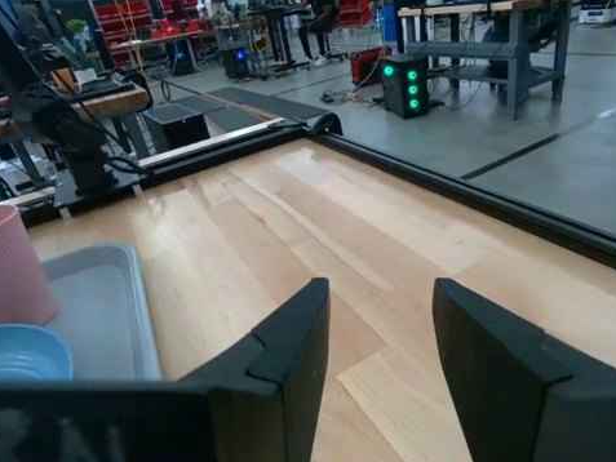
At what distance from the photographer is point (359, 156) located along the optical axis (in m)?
0.657

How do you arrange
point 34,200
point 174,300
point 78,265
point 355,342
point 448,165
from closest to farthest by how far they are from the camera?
point 355,342, point 174,300, point 78,265, point 34,200, point 448,165

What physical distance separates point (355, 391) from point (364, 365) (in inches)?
0.91

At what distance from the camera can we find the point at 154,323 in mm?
387

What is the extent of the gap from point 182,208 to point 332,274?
0.301 metres

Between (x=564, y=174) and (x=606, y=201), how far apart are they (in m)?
0.363

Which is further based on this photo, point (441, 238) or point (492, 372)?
point (441, 238)

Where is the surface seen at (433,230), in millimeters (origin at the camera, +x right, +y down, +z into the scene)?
(136, -1, 438)

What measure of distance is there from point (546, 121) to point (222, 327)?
335.6 centimetres

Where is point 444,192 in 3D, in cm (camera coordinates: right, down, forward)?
(17.0, -4.7, 49.9)

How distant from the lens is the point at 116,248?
49.8 cm

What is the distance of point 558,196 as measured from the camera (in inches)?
80.26

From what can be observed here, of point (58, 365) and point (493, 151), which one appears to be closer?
point (58, 365)

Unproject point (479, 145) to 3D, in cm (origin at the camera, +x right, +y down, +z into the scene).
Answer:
(121.0, -60.4, 280.7)

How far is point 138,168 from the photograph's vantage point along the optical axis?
2.428 ft

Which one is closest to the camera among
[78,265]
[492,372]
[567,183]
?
[492,372]

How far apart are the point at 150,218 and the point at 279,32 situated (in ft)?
18.599

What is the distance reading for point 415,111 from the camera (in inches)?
146.26

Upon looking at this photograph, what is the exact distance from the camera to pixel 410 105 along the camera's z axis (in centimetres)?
367.7

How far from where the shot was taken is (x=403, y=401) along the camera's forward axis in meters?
0.265

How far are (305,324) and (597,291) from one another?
333 mm

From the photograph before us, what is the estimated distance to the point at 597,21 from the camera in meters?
5.055
